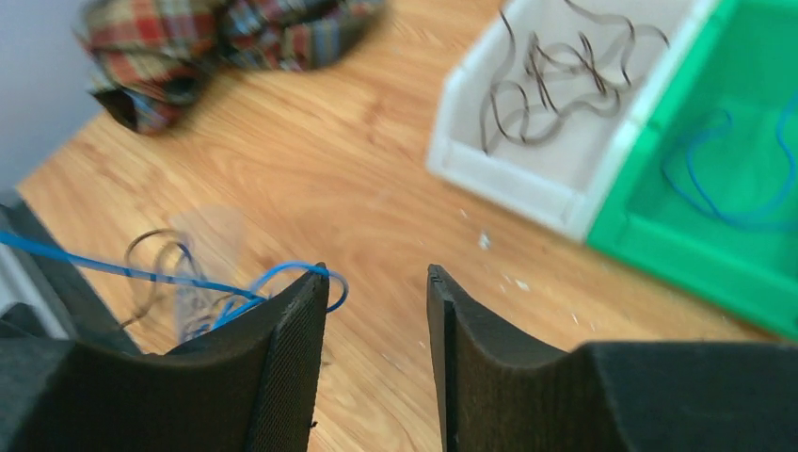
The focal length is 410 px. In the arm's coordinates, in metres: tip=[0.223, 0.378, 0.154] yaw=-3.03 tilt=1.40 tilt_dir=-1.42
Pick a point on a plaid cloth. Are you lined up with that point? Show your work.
Plaid cloth: pixel (159, 42)
Going straight down, the gripper lands at: (436, 357)
Gap right in the picture ≈ -0.233 m
Gap up in the picture ≈ 0.278 m
Picture right, in the arm's axes = (cos(yaw), sin(yaw)) = (cos(-3.03), sin(-3.03)) = (-0.994, -0.111)
Picture up, in the arm's axes = (-sin(yaw), cos(yaw)) = (0.111, -0.994)
Move = gap right × picture right + gap up × picture up = -0.233 × (-0.994, -0.111) + 0.278 × (0.111, -0.994) = (0.262, -0.250) m
New position = tip + move = (0.223, 0.378) + (0.262, -0.250) = (0.485, 0.128) m
Distance to move = √(0.262² + (-0.250)²) = 0.362 m
Lined up (within 0.02 m)? 0.362 ≥ 0.02, so no
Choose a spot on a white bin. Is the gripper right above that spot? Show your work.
White bin: pixel (552, 165)
Going straight down, the gripper lands at: (436, 357)
Gap right in the picture ≈ 0.098 m
Gap up in the picture ≈ 0.136 m
Picture right, in the arm's axes = (cos(yaw), sin(yaw)) = (cos(-3.03), sin(-3.03)) = (-0.994, -0.111)
Picture up, in the arm's axes = (-sin(yaw), cos(yaw)) = (0.111, -0.994)
Move = gap right × picture right + gap up × picture up = 0.098 × (-0.994, -0.111) + 0.136 × (0.111, -0.994) = (-0.082, -0.146) m
New position = tip + move = (0.223, 0.378) + (-0.082, -0.146) = (0.141, 0.232) m
Distance to move = √((-0.082)² + (-0.146)²) = 0.167 m
Lined up (within 0.02 m)? 0.167 ≥ 0.02, so no
